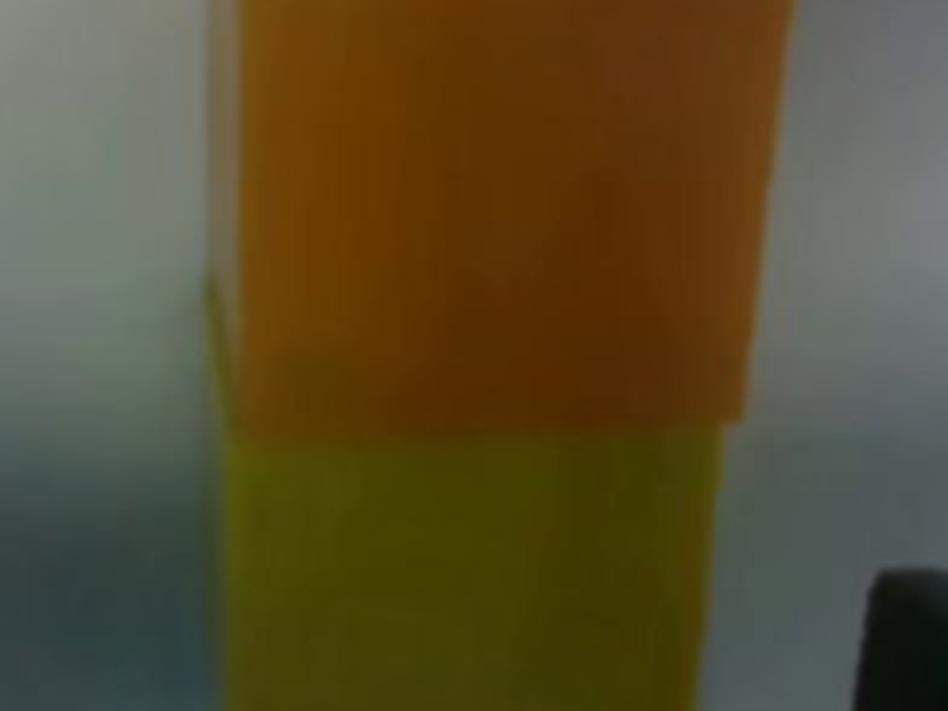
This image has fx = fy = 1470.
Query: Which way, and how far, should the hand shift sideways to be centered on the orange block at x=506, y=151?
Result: Right by 1.6 centimetres.
